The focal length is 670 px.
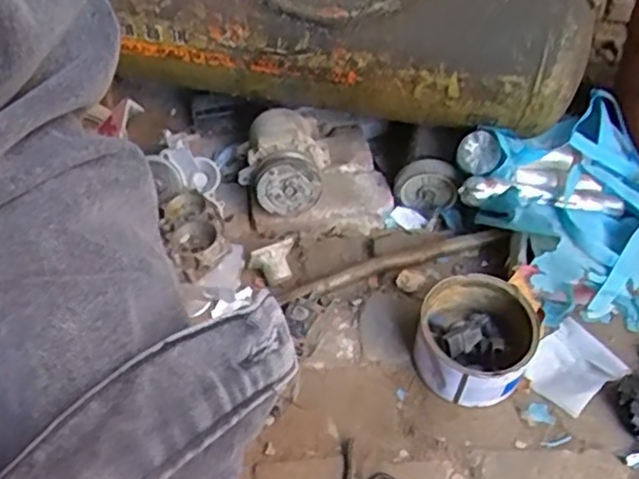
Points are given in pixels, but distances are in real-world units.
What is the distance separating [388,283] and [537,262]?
0.221 m

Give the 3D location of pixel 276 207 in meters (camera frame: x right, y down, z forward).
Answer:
(-0.065, -0.049, 1.017)

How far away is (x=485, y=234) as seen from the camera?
1.046m

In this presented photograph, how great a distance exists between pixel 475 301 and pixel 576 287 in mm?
162

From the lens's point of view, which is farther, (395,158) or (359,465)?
(395,158)

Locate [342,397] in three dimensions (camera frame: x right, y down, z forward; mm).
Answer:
(31, 209, 882)

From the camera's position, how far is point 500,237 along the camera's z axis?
103.2cm

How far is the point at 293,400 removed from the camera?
0.853m

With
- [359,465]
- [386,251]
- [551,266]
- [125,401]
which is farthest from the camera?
[386,251]

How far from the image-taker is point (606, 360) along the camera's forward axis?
917 millimetres

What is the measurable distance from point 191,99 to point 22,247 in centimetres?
95.8

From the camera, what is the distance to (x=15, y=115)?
0.884 ft

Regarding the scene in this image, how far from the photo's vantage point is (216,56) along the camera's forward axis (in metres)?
0.934

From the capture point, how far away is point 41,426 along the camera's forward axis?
23.0cm

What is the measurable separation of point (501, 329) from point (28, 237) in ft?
2.553

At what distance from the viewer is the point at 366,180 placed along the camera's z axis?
44.27 inches

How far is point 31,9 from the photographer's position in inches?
10.13

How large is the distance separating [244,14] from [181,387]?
736 millimetres

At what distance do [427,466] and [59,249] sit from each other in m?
0.675

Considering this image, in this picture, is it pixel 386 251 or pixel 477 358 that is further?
pixel 386 251

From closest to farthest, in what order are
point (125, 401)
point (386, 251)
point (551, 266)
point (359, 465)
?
1. point (125, 401)
2. point (359, 465)
3. point (551, 266)
4. point (386, 251)

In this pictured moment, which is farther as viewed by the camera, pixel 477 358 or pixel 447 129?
pixel 447 129

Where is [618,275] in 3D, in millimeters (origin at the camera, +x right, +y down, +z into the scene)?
(454, 55, 989)
